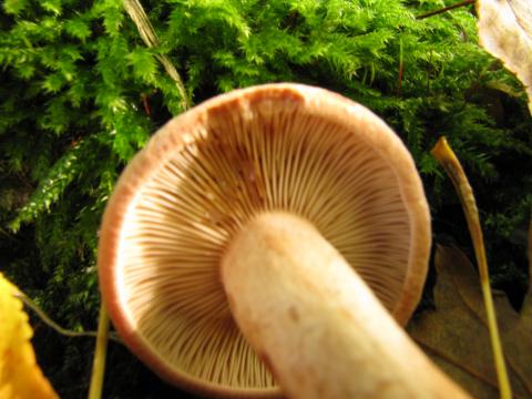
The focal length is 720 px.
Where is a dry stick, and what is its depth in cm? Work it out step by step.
Position in the image: (58, 326)
Edges: (14, 295), (123, 343)
Span in the image = √((123 - 14)² + (343 - 295)²) = 119 px
True span ≈ 2.3 cm
Depth = focal length · true span / span in the image = 720 · 2.3 / 119 = 13.9 cm
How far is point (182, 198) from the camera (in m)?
0.132
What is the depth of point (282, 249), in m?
0.126
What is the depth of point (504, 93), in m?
0.172
